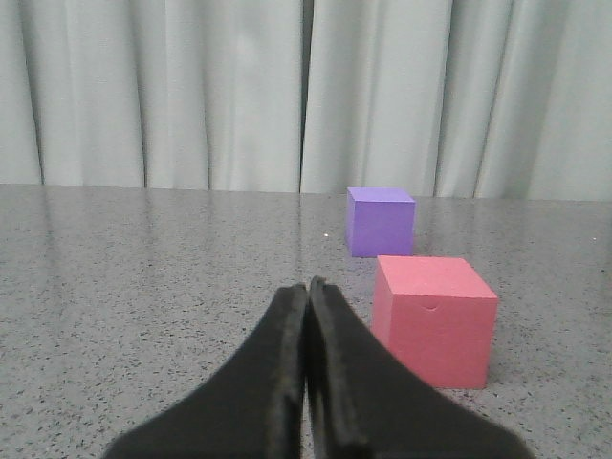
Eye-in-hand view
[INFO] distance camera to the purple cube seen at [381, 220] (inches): 18.4
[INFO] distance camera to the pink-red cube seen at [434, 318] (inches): 10.5
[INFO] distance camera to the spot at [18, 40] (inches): 26.3
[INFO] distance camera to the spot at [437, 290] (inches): 10.6
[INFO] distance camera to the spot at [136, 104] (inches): 27.6
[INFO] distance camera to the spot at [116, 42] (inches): 26.3
